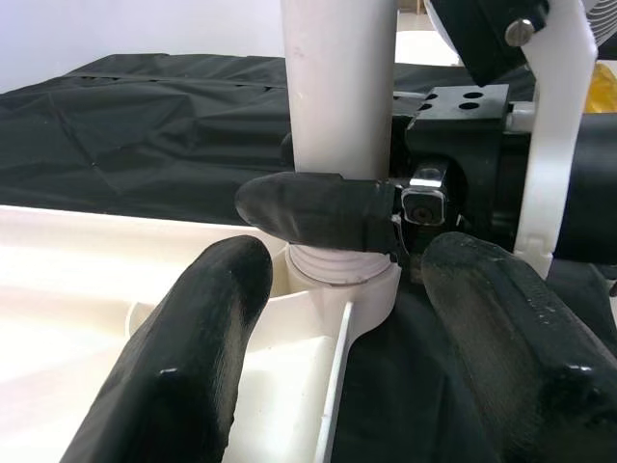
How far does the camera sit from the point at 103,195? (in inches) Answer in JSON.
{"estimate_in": 11.7}

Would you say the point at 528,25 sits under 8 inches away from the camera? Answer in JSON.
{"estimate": true}

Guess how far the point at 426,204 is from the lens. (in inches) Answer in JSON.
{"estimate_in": 4.2}

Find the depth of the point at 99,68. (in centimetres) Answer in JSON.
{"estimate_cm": 50.8}

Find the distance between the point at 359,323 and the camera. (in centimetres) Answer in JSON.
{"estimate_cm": 17.9}

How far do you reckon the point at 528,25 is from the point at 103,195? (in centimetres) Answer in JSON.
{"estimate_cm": 29.5}

